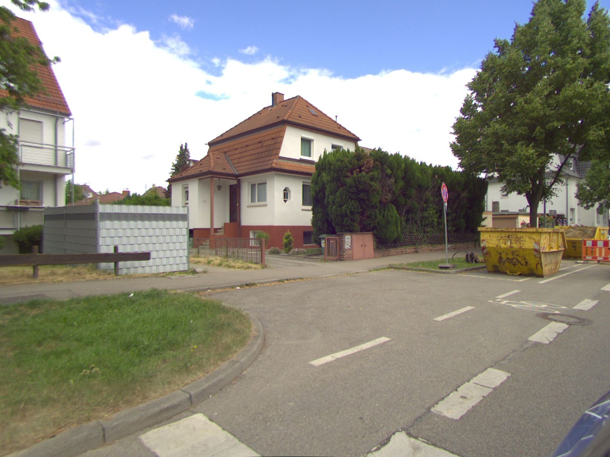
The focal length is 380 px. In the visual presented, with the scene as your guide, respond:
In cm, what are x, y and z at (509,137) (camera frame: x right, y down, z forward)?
(1026, -441, 1925)

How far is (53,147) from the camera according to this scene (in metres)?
16.8

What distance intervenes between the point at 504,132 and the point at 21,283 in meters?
20.1

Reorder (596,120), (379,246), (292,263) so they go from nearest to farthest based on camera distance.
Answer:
(292,263), (379,246), (596,120)

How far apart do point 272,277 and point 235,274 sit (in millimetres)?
1120

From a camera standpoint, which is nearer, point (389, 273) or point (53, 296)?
point (53, 296)

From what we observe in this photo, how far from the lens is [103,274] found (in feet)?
29.6

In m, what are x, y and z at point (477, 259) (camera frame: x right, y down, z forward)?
(7.08, 1.24, 15.75)

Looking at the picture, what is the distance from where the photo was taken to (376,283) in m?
9.71

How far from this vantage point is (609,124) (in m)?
17.9

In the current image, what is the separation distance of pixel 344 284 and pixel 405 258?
7.54 metres

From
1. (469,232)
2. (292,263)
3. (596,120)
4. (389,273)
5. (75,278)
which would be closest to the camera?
(75,278)

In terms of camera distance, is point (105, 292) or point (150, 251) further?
point (150, 251)

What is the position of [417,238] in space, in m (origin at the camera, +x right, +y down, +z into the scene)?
(5.76, 0.49, 19.56)

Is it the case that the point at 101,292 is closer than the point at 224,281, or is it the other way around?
the point at 101,292

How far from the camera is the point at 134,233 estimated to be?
996cm

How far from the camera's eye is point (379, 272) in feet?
38.9

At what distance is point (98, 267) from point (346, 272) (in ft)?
22.8

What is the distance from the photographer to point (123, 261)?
977 centimetres

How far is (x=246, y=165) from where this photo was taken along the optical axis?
72.0 ft

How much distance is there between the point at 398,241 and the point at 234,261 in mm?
8862

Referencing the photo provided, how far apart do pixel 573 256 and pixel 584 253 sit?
49 centimetres

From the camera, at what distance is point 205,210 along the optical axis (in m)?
22.5
